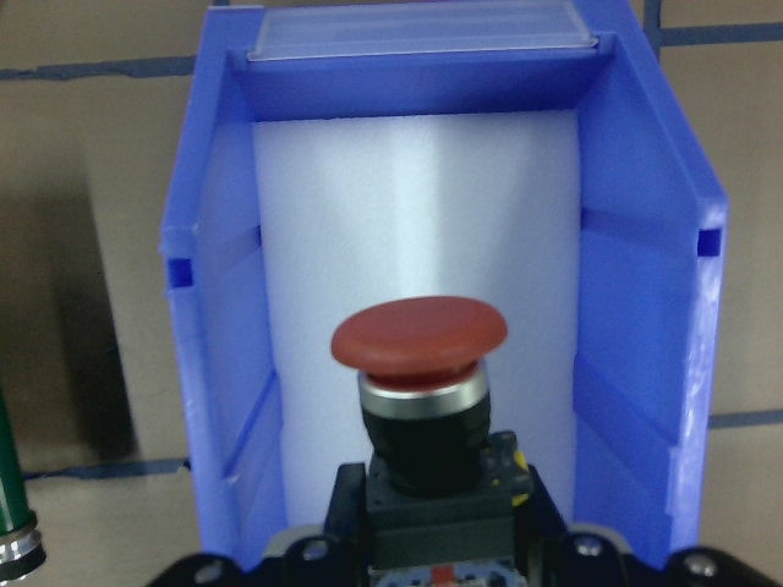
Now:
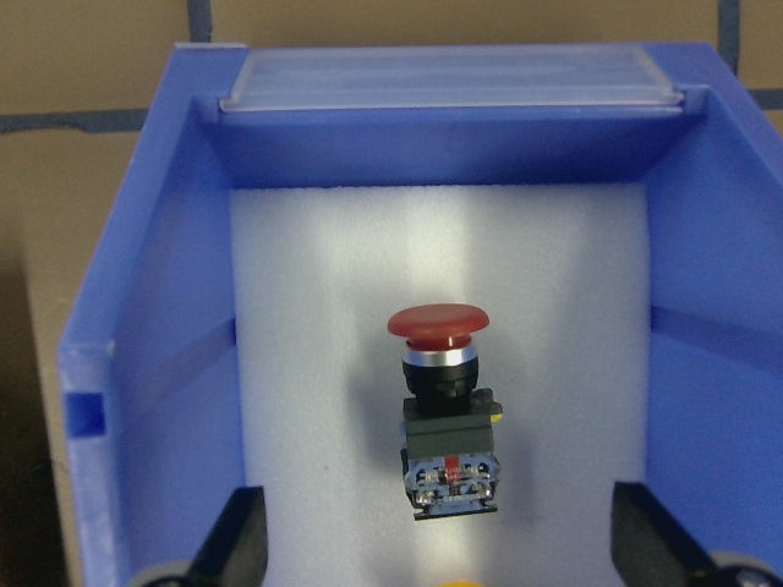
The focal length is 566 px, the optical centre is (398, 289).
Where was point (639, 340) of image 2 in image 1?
[573, 235]
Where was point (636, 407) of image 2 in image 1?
[571, 287]
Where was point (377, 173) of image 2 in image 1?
[366, 106]
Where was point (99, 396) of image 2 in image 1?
[189, 261]
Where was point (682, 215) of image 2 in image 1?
[601, 135]
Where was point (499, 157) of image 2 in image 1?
[461, 92]
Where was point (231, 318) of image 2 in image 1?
[258, 224]
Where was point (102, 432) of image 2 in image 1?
[191, 285]
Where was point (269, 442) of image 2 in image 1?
[291, 319]
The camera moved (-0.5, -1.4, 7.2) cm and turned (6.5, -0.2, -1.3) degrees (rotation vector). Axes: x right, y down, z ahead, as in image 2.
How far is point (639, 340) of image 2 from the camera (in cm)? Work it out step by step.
Match in image 1: (573, 235)
Lens distortion: small
Corrected for the turn = (573, 235) rotated by (-6.5, 0.2, 1.3) degrees = (575, 303)
Parallax in x = 575 - 639 = -64 px
Pixels from centre = 575 - 398 = 177 px
Depth = (focal length * move right - pixels from centre * move ahead) / parallax = (566 * (-0.5) - 177 * 7.2) / (-64) = (-283 - 1274.4) / (-64) = -1557.4 / (-64) = 24.3 cm
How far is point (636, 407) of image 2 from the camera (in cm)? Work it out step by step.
Match in image 1: (571, 287)
Lens distortion: small
Corrected for the turn = (571, 287) rotated by (-6.5, 0.2, 1.3) degrees = (574, 355)
Parallax in x = 574 - 636 = -62 px
Pixels from centre = 574 - 398 = 176 px
Depth = (focal length * move right - pixels from centre * move ahead) / parallax = (566 * (-0.5) - 176 * 7.2) / (-62) = (-283 - 1267.2) / (-62) = -1550.2 / (-62) = 25.0 cm
